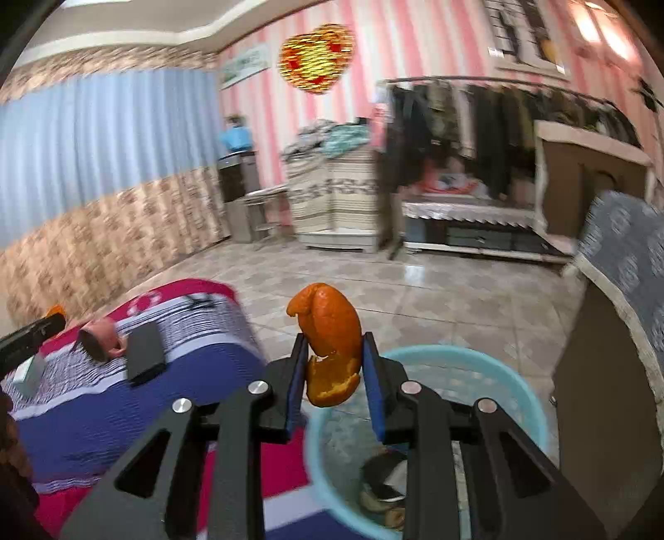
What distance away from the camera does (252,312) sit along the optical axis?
4.578ft

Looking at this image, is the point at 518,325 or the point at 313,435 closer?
the point at 313,435

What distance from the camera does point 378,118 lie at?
1.486 meters

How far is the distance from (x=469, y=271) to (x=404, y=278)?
18.08 inches

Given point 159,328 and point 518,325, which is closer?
point 159,328

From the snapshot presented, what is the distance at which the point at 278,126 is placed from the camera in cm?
233.3

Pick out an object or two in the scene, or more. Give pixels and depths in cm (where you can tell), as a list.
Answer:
- curled orange peel [332,332]: 10.8 cm
- grey patterned chair [627,249]
- flat black case [142,352]: 30.6 cm
- basket [523,399]: 19.8 cm

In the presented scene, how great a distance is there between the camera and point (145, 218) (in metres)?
2.017

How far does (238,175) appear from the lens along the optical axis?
2490mm

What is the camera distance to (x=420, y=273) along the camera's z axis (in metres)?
1.588

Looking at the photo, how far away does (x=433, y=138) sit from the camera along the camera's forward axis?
1.420 meters

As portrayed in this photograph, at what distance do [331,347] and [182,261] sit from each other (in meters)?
2.866

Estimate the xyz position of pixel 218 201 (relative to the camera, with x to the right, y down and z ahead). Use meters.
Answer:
(-1.357, -0.841, 2.729)

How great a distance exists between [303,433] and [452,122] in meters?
1.711

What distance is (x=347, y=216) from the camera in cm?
191.7

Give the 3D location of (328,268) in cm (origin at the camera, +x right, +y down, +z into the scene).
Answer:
(-3.5, -3.4, 183.6)

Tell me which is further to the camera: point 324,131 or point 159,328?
point 324,131

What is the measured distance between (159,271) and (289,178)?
5.442ft
